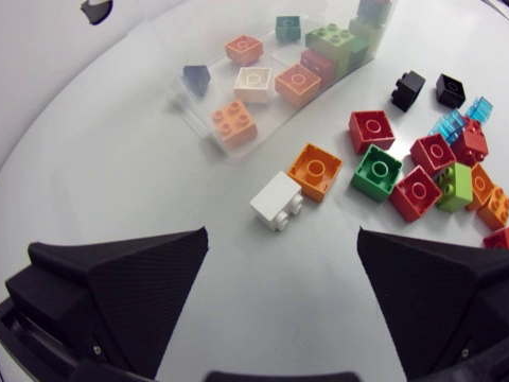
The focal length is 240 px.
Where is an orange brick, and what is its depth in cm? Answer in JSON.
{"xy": [233, 121], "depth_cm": 16.0}
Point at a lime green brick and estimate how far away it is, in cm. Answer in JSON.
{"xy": [453, 181], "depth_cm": 15.8}
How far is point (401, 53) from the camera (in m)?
0.27
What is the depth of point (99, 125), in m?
0.24
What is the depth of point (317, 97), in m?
0.23
